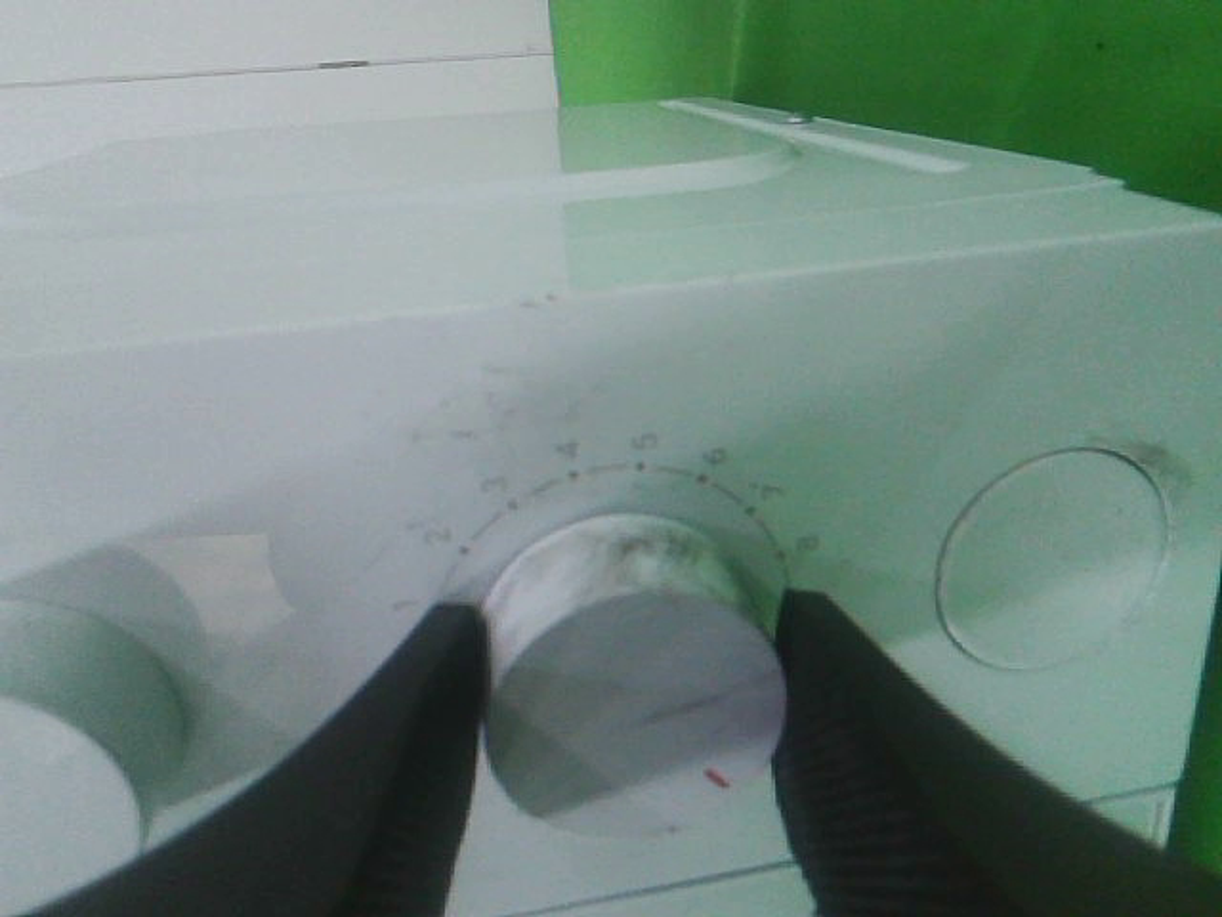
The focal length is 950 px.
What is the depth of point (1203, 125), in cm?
15.8
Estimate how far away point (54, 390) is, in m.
0.106
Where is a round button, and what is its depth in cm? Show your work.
Position in the image: (1051, 554)
Edges: (952, 643), (1146, 473)
Size in pixels = √((1146 − 952)² + (643 − 473)²) = 258 px
True size ≈ 3.5 cm
Depth = focal length × true size ÷ size in pixels = 950 × 3.5 ÷ 258 = 12.9 cm
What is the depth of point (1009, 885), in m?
0.065
